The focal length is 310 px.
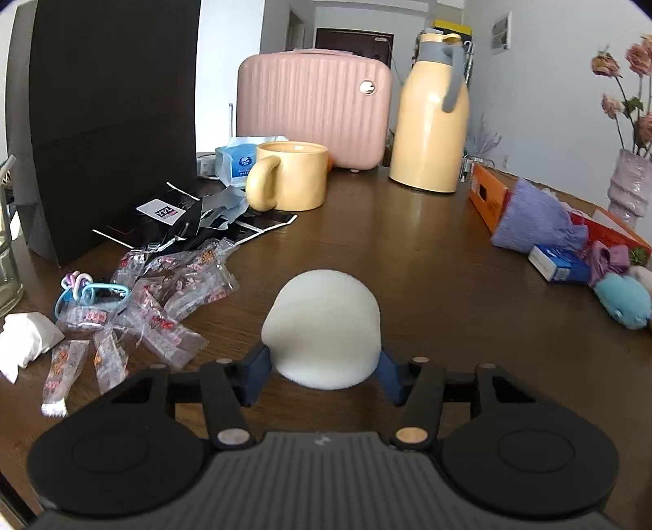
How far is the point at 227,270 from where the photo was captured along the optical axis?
255 millimetres

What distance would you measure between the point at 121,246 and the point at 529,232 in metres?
0.475

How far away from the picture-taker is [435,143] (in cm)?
48.4

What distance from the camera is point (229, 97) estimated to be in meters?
2.397

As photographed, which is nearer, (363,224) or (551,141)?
(363,224)

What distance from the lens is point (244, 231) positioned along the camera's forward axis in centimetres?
31.5

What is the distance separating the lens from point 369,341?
0.120m

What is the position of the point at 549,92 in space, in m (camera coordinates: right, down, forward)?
(1.216, -0.972, 1.088)

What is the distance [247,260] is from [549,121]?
1722mm

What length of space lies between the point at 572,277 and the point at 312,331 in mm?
342

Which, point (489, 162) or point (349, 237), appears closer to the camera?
point (349, 237)

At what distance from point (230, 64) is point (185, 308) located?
289.6cm

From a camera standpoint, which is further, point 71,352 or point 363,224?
point 363,224

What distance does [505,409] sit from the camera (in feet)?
0.201

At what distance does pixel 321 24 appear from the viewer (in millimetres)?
3553

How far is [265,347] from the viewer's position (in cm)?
12.2

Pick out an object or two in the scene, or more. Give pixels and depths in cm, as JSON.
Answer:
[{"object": "pouch", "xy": [533, 220], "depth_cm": 30.6}, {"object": "yellow mug", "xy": [291, 175], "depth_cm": 35.3}, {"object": "brown table", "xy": [407, 252], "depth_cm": 31.1}]

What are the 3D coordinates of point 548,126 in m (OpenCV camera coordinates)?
(1.187, -0.770, 1.147)
